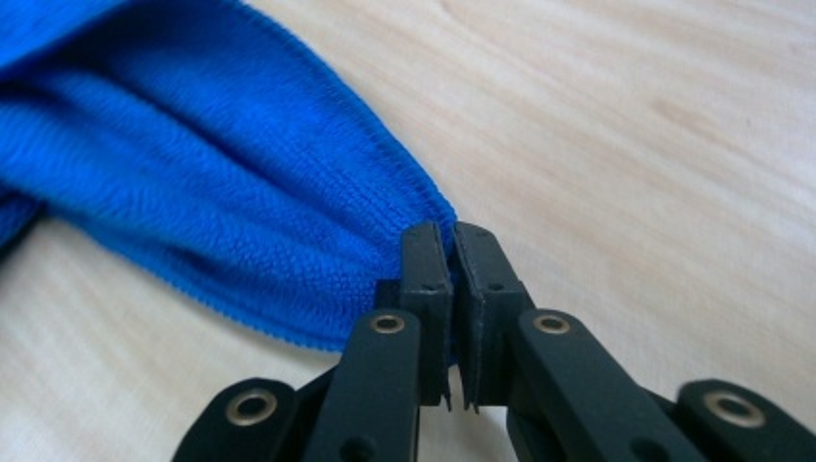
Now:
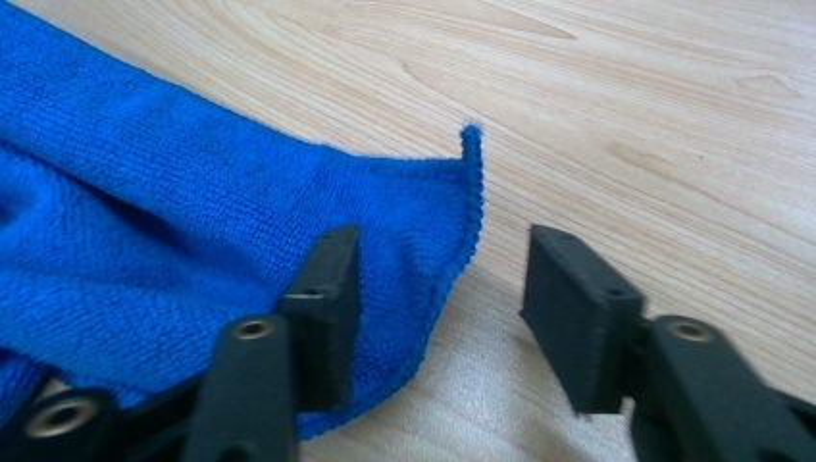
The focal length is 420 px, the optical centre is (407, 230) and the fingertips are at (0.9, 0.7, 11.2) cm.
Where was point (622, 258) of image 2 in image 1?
[661, 213]
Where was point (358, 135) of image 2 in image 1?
[395, 72]
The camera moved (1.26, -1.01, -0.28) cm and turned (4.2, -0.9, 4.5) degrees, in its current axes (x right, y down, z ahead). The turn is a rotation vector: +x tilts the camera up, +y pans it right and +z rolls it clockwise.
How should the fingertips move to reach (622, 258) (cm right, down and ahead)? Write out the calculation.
Same point in image 1: (661, 213)
Lens distortion: small
With the camera's turn undone = (661, 213) rotated by (-4.2, 0.9, -4.5) degrees = (669, 223)
Parallax in x = 669 − 622 = 47 px
Pixels from centre = 669 − 407 = 262 px
Depth = (focal length × move right − pixels from centre × move ahead) ÷ parallax = (420 × 1.26 − 262 × (-0.28)) ÷ 47 = (529.2 − (-73.36)) ÷ 47 = 602.56 ÷ 47 = 12.8 cm
Right of the camera = (x − centre x) × depth ÷ focal length = (622 − 407) × 12.8 ÷ 420 = 6.6 cm
Down from the camera = (y − centre y) × depth ÷ focal length = (258 − 230) × 12.8 ÷ 420 = 0.9 cm
Offset = (right, down, depth) − fingertips = (6.6, 0.9, 12.8) − (0.9, 0.7, 11.2) = (5.7, 0.2, 1.6) cm
Would the fingertips close on that exact spot? no
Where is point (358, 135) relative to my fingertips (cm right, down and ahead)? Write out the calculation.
Same point in image 1: (395, 72)
Lens distortion: small
With the camera's turn undone = (395, 72) rotated by (-4.2, 0.9, -4.5) degrees = (391, 107)
Parallax in x = 391 − 358 = 33 px
Pixels from centre = 391 − 407 = -16 px
Depth = (focal length × move right − pixels from centre × move ahead) ÷ parallax = (420 × 1.26 − (-16) × (-0.28)) ÷ 33 = (529.2 − 4.48) ÷ 33 = 524.72 ÷ 33 = 15.9 cm
Right of the camera = (x − centre x) × depth ÷ focal length = (358 − 407) × 15.9 ÷ 420 = -1.9 cm
Down from the camera = (y − centre y) × depth ÷ focal length = (135 − 230) × 15.9 ÷ 420 = -3.6 cm
Offset = (right, down, depth) − fingertips = (-1.9, -3.6, 15.9) − (0.9, 0.7, 11.2) = (-2.8, -4.3, 4.7) cm
Would the fingertips close on that exact spot? no
